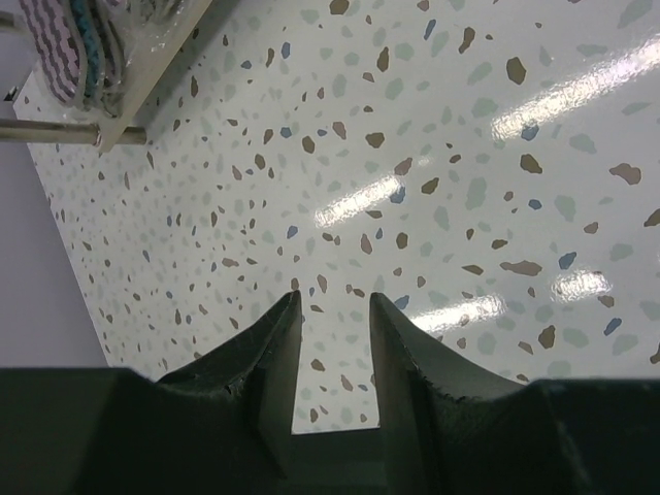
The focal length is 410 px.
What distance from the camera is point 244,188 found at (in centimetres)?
48.0

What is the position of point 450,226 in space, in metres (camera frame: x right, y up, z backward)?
(0.098, 0.024, -0.354)

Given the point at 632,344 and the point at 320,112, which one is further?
the point at 320,112

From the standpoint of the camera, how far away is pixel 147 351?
26.47 inches

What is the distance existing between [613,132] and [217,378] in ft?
1.032

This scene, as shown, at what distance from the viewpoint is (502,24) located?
30.2 cm

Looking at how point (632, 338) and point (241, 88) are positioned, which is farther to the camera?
point (241, 88)

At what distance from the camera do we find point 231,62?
454 mm

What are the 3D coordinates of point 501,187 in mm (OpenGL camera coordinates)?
(131, 54, -325)

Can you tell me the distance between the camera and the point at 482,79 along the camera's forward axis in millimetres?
318

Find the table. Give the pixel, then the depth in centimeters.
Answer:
(333, 298), 43.9 centimeters

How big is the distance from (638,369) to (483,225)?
0.509 ft

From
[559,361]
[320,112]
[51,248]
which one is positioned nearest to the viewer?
[559,361]

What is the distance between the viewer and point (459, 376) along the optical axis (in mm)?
74

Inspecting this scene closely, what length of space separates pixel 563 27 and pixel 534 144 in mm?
81

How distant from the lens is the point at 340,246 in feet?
1.381

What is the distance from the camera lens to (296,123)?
0.423 m

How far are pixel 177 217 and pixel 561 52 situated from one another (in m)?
0.478

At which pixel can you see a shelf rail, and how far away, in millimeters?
(52, 131), 469 millimeters
